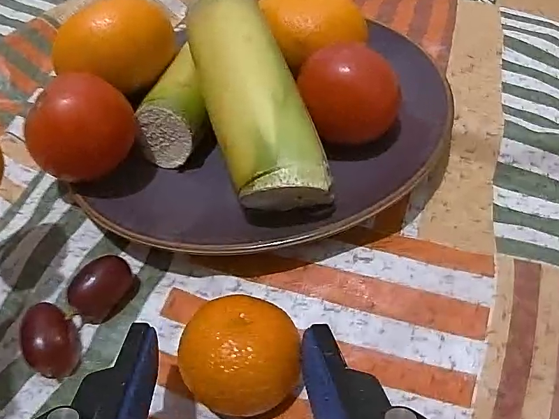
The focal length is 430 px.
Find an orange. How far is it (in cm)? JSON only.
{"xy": [237, 348], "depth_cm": 11.2}
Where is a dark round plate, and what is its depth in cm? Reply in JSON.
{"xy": [187, 209], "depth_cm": 17.9}
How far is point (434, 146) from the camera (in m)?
0.155
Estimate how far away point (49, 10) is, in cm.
30.9
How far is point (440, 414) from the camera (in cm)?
11.7
